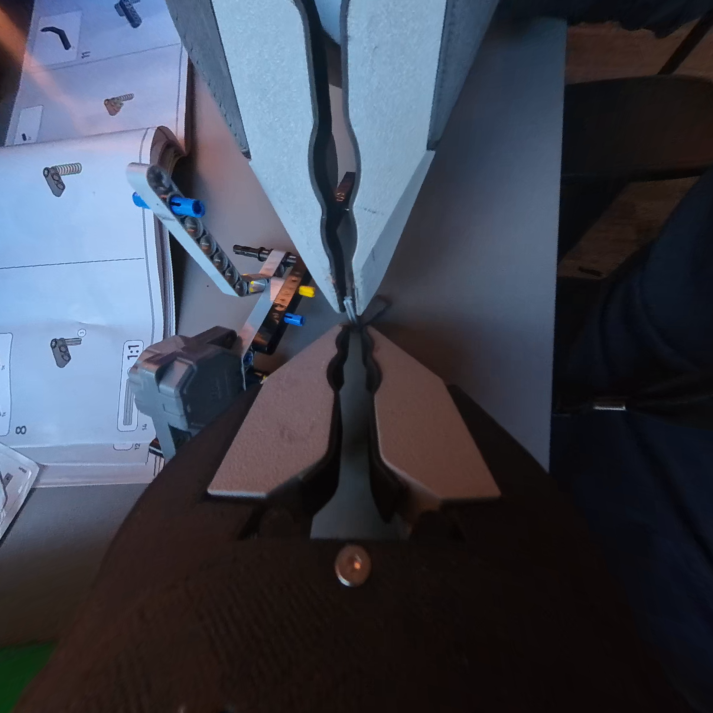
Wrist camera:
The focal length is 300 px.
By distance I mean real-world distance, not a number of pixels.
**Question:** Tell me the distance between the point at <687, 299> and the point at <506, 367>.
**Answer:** Somewhere around 11.0 centimeters.

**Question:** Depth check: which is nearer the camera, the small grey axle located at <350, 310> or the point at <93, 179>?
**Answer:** the small grey axle located at <350, 310>

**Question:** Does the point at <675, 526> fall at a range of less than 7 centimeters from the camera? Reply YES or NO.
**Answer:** NO

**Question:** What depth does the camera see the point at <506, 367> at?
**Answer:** Close to 14.6 centimeters.

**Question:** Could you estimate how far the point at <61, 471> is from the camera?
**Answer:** The depth is 15.0 centimeters.

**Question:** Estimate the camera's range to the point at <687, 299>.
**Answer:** 15.9 centimeters, roughly.

